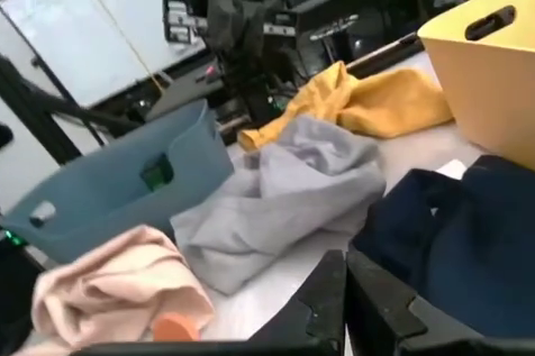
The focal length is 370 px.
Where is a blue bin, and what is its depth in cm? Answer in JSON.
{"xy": [97, 192], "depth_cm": 57.6}
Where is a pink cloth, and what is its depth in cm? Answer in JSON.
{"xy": [101, 297], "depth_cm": 33.0}
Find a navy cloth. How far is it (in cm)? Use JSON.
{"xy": [489, 239], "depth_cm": 25.0}
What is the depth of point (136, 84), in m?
3.347
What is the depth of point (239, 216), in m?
0.377
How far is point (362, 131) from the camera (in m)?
0.482
